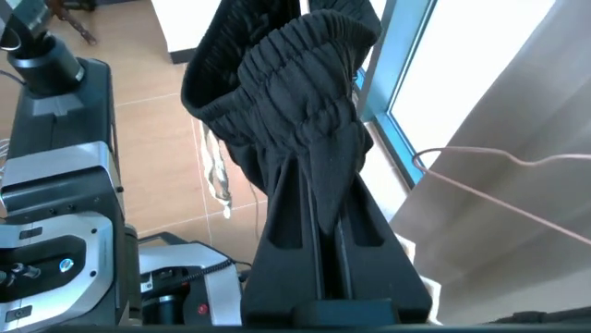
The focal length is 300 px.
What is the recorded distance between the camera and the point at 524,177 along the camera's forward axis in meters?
0.65

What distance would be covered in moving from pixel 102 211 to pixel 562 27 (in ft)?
2.65

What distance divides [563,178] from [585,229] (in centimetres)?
10.0

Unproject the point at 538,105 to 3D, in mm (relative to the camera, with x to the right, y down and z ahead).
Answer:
(481, -118, 570)

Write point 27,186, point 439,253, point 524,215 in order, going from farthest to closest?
point 439,253 > point 524,215 > point 27,186

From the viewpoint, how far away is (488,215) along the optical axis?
0.79 meters

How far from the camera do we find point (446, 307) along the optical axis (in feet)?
3.60

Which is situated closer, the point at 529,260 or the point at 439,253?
the point at 529,260

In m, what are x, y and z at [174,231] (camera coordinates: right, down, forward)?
(-0.511, 0.285, 1.288)

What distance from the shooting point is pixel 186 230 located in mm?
1291

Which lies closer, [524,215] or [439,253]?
[524,215]

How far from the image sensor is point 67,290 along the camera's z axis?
1.236 feet

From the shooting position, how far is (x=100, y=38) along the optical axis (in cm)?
194.6

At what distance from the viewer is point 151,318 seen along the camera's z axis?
923 mm

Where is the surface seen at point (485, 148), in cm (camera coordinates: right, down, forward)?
(47.4, -4.4, 72.2)

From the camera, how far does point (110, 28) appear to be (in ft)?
6.57

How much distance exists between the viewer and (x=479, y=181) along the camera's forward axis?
789 mm

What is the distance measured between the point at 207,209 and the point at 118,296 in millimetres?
967

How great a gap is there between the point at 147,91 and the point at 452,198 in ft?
5.40

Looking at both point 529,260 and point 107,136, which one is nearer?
point 107,136

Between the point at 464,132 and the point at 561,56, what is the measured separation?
0.30 metres

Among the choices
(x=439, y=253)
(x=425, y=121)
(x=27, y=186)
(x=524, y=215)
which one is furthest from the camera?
(x=425, y=121)

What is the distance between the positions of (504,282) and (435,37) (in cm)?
89.4
